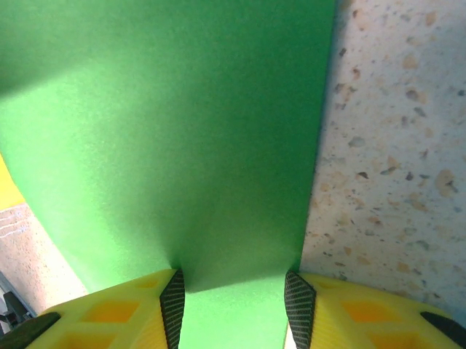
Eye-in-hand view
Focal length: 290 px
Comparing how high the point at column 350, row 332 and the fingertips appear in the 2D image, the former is lower.
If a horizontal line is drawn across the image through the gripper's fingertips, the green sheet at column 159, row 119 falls above it.
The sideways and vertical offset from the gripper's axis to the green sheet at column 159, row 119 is 0.026 m to the left and 0.048 m up.
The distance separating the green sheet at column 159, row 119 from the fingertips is 0.059 m.
